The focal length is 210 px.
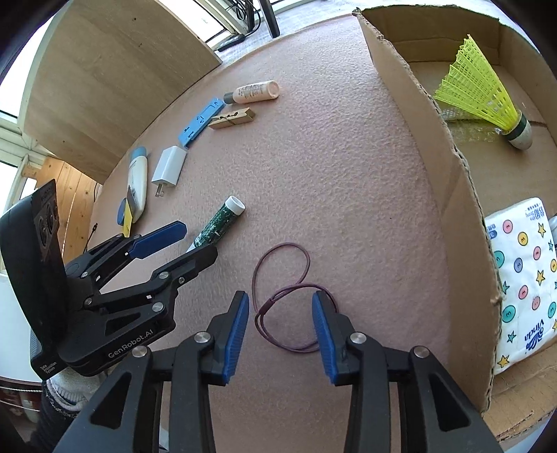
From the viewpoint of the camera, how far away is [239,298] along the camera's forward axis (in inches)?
4.23

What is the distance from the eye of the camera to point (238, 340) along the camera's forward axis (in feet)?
0.287

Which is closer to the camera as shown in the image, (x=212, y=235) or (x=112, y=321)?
(x=112, y=321)

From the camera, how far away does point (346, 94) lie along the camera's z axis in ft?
0.478

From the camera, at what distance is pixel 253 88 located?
0.177 meters

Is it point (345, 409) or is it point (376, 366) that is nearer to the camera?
point (376, 366)

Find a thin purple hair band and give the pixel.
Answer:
(285, 245)

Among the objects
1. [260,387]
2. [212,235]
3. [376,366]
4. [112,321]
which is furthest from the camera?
[212,235]

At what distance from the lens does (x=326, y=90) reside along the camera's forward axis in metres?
0.157

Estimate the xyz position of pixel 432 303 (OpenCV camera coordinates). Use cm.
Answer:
(8.6, 3.5, 9.5)

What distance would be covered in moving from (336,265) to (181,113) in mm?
348

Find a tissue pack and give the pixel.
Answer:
[522,279]

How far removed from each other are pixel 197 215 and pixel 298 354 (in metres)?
0.156

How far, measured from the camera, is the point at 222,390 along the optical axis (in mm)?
149

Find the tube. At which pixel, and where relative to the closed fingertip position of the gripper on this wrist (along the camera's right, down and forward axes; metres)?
(216, 223), offset (-0.052, -0.051, 0.037)

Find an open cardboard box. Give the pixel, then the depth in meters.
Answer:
[435, 174], 0.087 meters

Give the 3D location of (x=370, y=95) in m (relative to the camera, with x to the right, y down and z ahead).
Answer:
(0.074, -0.120, 0.134)

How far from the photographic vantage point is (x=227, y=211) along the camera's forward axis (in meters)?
0.163

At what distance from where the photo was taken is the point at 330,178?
0.460 ft

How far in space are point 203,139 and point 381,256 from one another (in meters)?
0.232

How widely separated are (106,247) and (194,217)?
95mm

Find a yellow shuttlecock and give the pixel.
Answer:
(480, 94)
